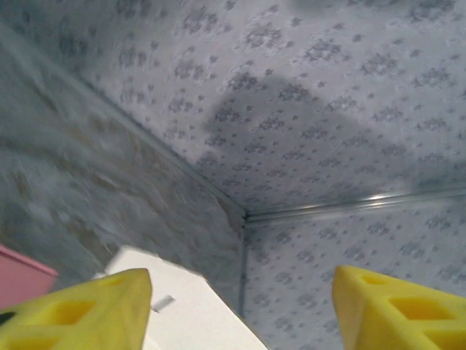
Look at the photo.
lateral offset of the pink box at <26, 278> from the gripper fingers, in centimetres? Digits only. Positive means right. -24.3
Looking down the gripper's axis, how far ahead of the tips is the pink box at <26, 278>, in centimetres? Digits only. 16.8
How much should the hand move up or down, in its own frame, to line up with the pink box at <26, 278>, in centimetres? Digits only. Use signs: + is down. 17.3
